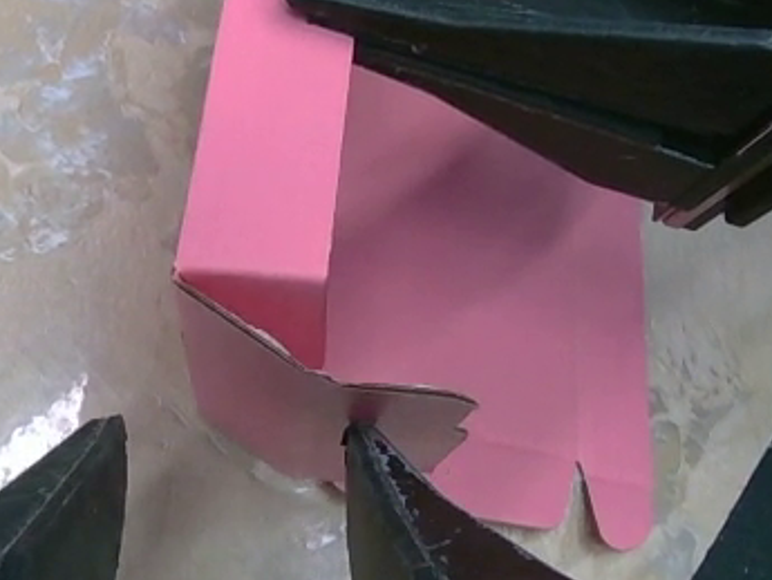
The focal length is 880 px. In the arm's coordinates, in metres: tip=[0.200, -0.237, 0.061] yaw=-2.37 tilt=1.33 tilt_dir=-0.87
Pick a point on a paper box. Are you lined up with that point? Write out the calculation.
Paper box: at (386, 265)
Going straight down, the gripper lands at: (176, 516)
Offset right in the image ≈ 0.053 m
Offset up in the image ≈ 0.072 m
Image right, in the arm's axes = (cos(yaw), sin(yaw)) = (cos(-2.37), sin(-2.37)) = (-0.717, -0.697)
Image up, in the arm's axes = (-sin(yaw), cos(yaw)) = (0.697, -0.717)
Move = offset right · image right + offset up · image up = 0.053 · (-0.717, -0.697) + 0.072 · (0.697, -0.717) = (0.012, -0.089) m
Target = tip + move = (0.200, -0.237) + (0.012, -0.089) = (0.212, -0.326) m
Length of the move = √(0.012² + (-0.089)²) = 0.090 m
Lined up (within 0.02 m)? 0.090 ≥ 0.02, so no
